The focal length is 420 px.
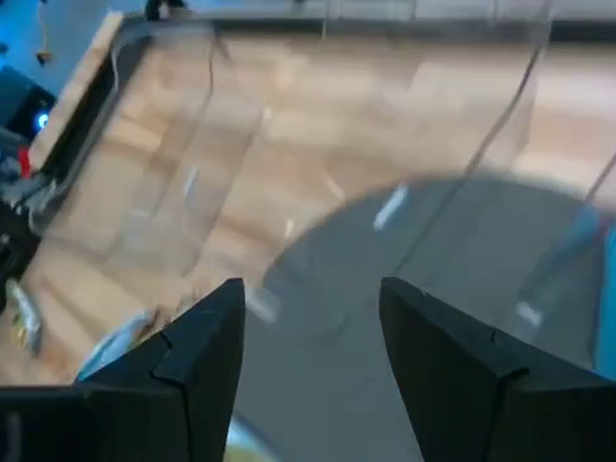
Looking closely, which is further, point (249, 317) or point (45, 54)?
point (45, 54)

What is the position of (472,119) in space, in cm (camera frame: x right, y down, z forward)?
(13.8, -9.3, 36.0)

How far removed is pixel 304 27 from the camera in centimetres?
48.7

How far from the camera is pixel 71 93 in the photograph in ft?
2.273

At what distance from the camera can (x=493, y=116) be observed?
1.159ft

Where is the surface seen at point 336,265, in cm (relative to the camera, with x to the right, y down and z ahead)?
(2.5, 3.0, 37.0)

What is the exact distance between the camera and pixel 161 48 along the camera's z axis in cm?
62.9

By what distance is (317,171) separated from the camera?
1.364 ft

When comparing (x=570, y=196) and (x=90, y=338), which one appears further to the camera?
(x=90, y=338)

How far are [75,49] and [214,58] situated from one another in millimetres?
2521

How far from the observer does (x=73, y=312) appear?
51.0cm

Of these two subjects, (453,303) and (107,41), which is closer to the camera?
(453,303)

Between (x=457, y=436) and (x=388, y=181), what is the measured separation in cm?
31.8

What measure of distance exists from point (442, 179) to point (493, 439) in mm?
311

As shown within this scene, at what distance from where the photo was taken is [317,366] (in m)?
0.346

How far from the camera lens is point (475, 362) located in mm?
66

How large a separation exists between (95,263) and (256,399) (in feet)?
0.983

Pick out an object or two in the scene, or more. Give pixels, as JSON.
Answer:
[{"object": "clear bins", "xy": [181, 141]}]
